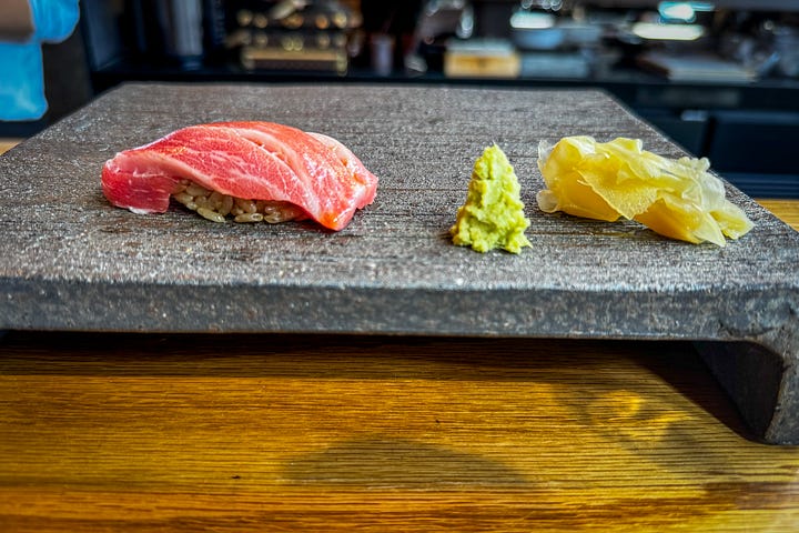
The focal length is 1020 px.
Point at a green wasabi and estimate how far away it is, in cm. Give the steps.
Pixel: (492, 207)
Edges: (489, 249), (495, 144)
Span in the image = √((495 - 489)² + (249 - 144)²) = 105 px
Actual span ≈ 2.5 cm
Distance from the camera = focal length × actual span / span in the image = 1020 × 2.5 / 105 = 24.3 cm
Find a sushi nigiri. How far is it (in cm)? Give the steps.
Pixel: (242, 174)
Edges: (102, 170), (375, 179)
Span in the image = √((375 - 102)² + (179 - 170)²) = 273 px
Actual span ≈ 7.1 cm
Distance from the camera = focal length × actual span / span in the image = 1020 × 7.1 / 273 = 26.5 cm
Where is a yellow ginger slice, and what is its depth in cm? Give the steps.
Pixel: (638, 189)
Edges: (538, 162), (751, 222)
Span in the image = √((751 - 538)² + (222 - 162)²) = 221 px
Actual span ≈ 5.6 cm
Distance from the camera = focal length × actual span / span in the image = 1020 × 5.6 / 221 = 25.8 cm
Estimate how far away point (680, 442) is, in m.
0.25
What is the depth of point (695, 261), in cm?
24.4
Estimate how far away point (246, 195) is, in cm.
25.9
